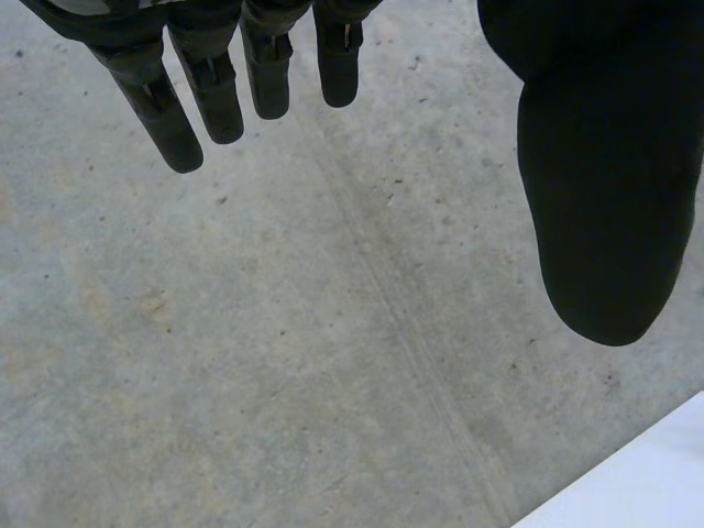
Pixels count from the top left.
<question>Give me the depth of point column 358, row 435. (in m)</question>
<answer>0.486 meters</answer>
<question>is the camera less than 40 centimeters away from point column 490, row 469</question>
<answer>No</answer>
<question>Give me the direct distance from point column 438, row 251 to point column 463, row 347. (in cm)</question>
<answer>12.2 centimeters</answer>
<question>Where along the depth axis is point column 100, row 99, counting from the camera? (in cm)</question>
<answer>50.3 centimeters</answer>
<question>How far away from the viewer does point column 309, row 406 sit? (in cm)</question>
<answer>48.3 centimeters</answer>
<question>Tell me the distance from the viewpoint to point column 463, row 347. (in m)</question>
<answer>0.528 meters</answer>
